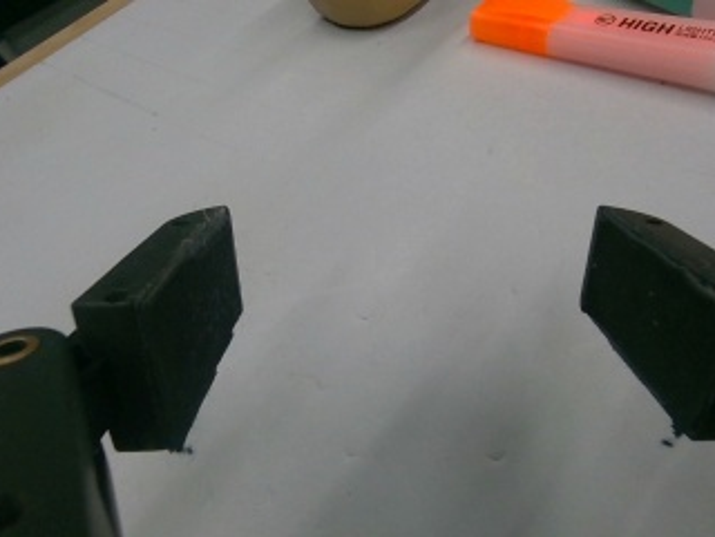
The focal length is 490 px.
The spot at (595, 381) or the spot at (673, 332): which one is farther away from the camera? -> The spot at (595, 381)
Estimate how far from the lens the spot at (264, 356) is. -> 0.149 m
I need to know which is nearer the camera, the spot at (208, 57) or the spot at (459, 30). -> The spot at (459, 30)
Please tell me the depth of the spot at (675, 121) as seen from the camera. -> 0.160 m
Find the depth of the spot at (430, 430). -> 0.122 m
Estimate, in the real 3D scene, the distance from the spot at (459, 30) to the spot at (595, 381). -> 0.181 m
